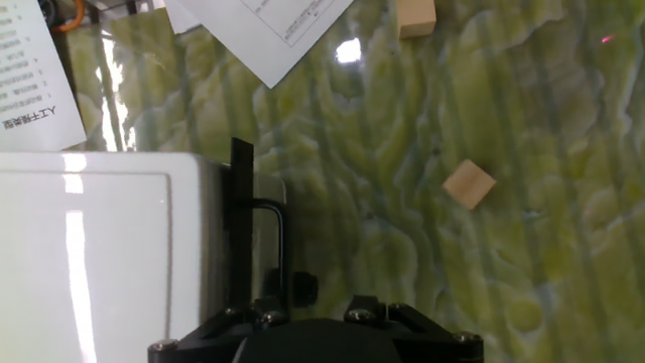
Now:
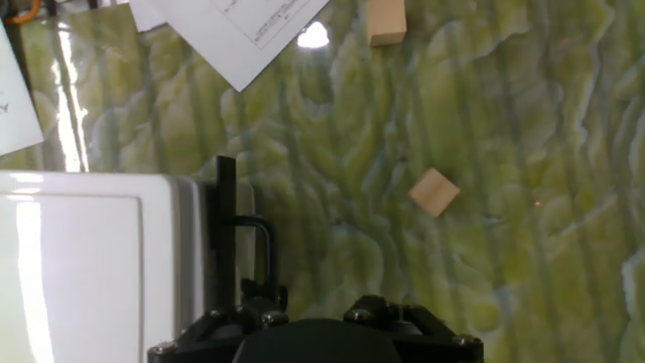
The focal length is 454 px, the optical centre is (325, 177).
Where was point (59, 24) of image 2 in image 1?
[102, 31]
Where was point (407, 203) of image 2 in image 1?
[441, 196]
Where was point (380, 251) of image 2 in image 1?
[413, 246]
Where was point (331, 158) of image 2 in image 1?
[361, 152]
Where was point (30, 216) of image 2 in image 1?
[66, 194]
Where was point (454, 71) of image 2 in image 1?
[487, 60]
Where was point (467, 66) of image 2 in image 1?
[500, 55]
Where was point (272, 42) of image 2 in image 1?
[302, 39]
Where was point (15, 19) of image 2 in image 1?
[62, 27]
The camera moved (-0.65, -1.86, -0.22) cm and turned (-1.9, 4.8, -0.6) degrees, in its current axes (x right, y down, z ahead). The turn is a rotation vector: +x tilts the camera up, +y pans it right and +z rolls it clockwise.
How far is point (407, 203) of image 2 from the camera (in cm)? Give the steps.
Match in image 1: (441, 196)
Lens distortion: small
With the camera's turn undone = (441, 196) rotated by (1.9, -4.8, 0.6) degrees = (401, 182)
Shift in y = 182 - 203 = -21 px
Pixels from centre = 182 - 177 = 5 px
Depth = (focal length · move down - pixels from centre · move ahead) / shift = (454 · (-1.86) - 5 · (-0.22)) / (-21) = (-844.44 - (-1.1)) / (-21) = -843.34 / (-21) = 40.2 cm
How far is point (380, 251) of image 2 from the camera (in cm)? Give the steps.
Match in image 1: (413, 246)
Lens distortion: small
With the camera's turn undone = (413, 246) rotated by (1.9, -4.8, 0.6) degrees = (373, 231)
Shift in y = 231 - 251 = -20 px
Pixels from centre = 231 - 177 = 54 px
Depth = (focal length · move down - pixels from centre · move ahead) / shift = (454 · (-1.86) - 54 · (-0.22)) / (-20) = (-844.44 - (-11.88)) / (-20) = -832.56 / (-20) = 41.6 cm
